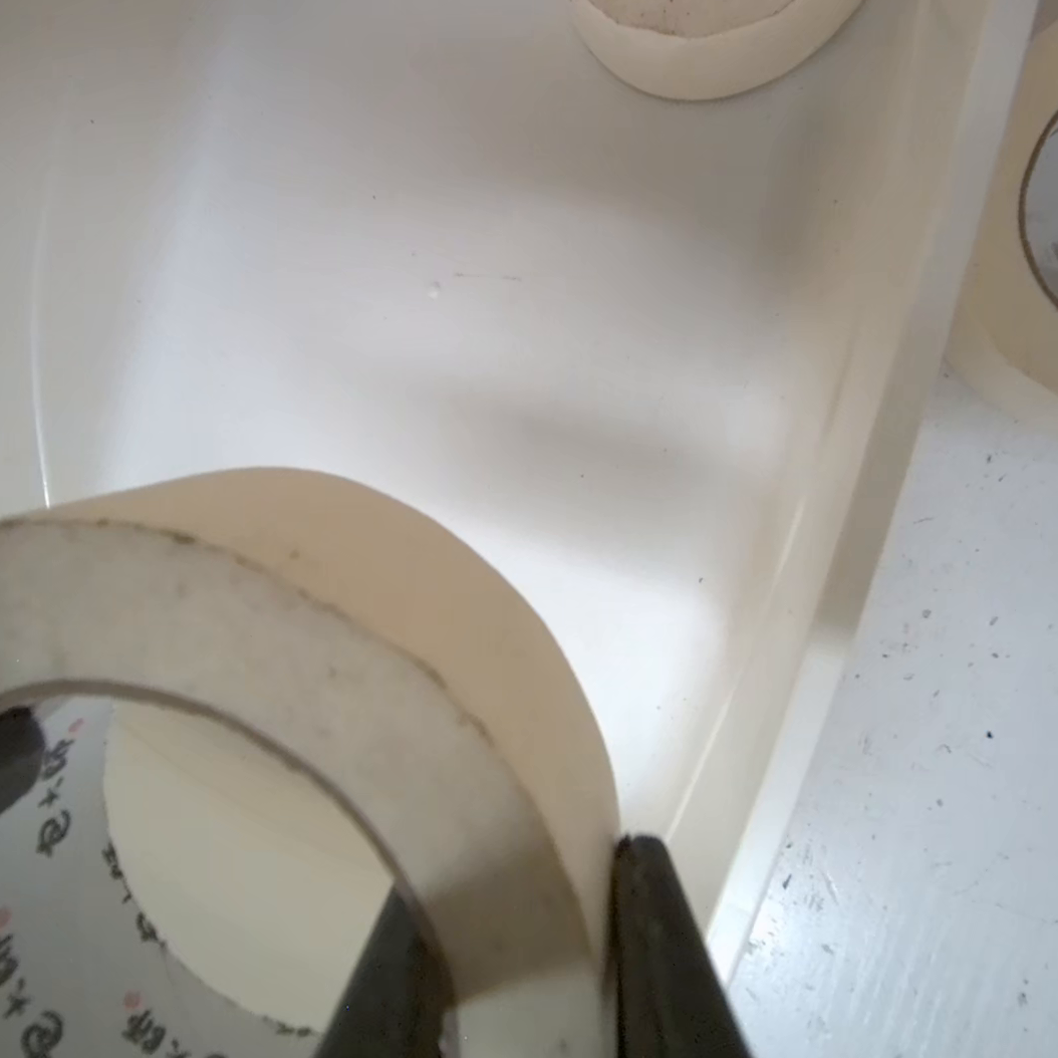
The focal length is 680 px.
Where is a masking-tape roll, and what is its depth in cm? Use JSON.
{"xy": [686, 33], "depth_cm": 21.5}
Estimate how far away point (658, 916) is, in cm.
7.8
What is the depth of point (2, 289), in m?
0.286
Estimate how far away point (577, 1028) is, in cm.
7.2
